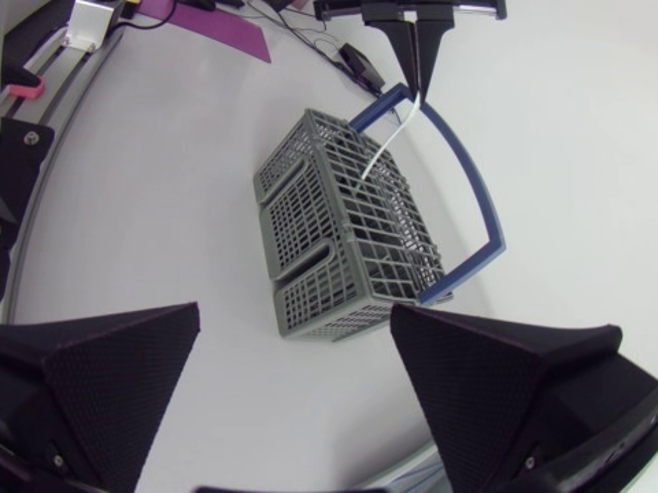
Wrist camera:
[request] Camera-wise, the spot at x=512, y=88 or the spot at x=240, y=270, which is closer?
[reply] the spot at x=240, y=270
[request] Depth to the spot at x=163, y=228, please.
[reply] 26.3 cm
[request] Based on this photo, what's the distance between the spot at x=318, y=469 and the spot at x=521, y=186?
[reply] 79.1 cm
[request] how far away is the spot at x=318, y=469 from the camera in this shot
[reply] 24.2 cm
